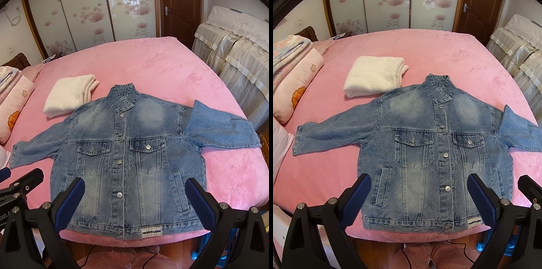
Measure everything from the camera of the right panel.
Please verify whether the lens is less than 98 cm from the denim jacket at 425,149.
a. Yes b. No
a

